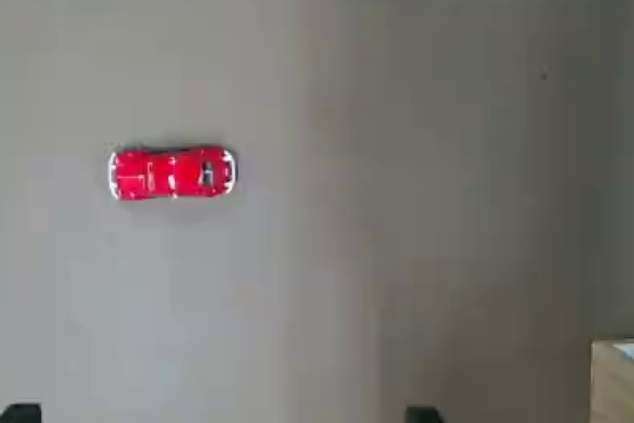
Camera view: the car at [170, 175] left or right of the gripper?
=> left
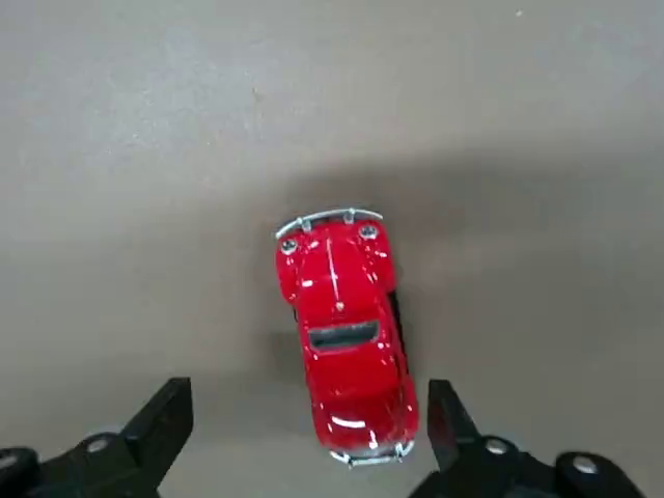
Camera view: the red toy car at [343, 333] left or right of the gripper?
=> right
